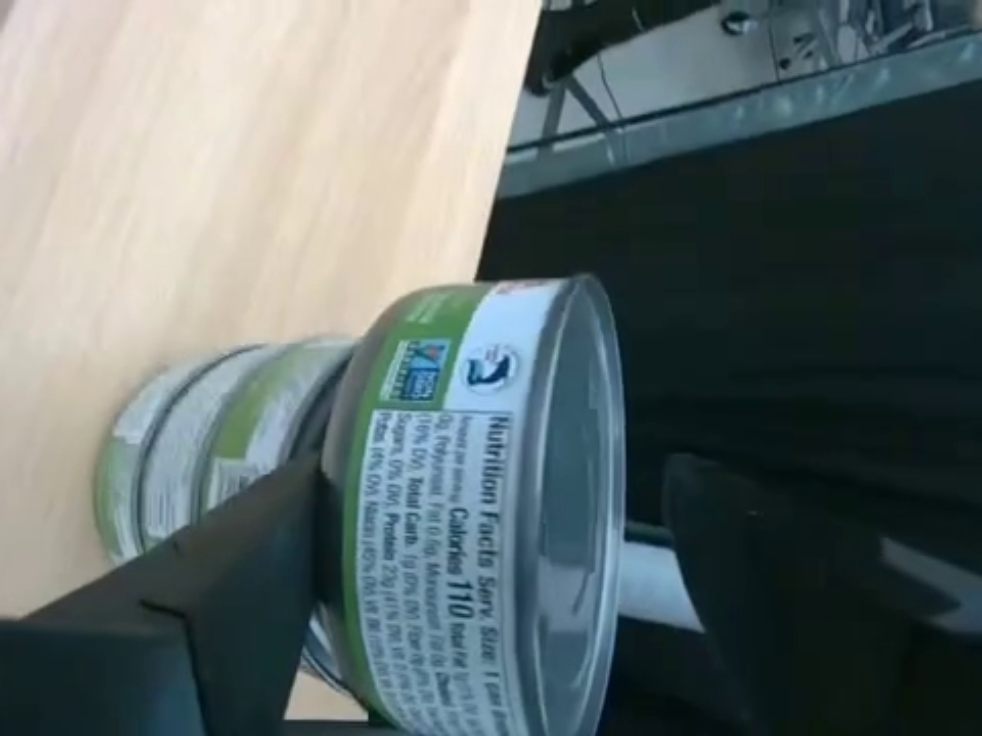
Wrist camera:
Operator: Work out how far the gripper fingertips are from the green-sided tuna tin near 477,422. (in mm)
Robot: 21 mm from the fingertips.
